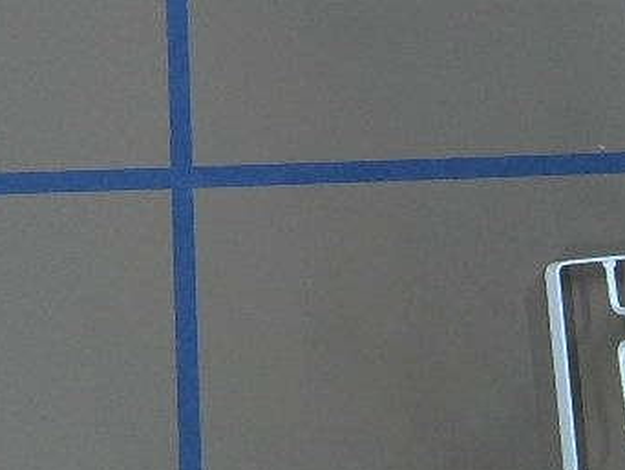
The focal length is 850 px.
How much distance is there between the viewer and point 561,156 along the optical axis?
16.09 inches

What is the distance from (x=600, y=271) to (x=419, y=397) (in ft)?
0.34

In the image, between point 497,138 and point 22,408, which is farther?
point 497,138

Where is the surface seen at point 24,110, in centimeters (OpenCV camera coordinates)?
(-13.5, -5.8, 39.0)

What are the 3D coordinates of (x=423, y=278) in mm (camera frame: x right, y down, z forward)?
(51, 20, 399)

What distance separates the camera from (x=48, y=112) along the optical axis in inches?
15.38

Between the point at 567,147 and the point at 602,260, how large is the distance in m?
0.06

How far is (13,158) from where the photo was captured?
38.8cm

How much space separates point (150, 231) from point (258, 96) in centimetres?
8.1

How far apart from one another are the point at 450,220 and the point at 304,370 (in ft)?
0.32

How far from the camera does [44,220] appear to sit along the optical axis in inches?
15.26

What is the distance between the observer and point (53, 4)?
39.4 centimetres

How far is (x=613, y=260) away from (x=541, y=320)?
1.67 inches

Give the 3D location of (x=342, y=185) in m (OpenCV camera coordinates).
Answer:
(0.014, -0.023, 0.400)

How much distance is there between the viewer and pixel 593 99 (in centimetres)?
41.2

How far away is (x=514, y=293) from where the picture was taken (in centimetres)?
40.2

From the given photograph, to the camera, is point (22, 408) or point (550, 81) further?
point (550, 81)

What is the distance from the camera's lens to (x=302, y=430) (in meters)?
0.39

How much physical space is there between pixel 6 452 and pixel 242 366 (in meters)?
0.11

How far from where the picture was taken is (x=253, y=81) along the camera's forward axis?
0.40 metres
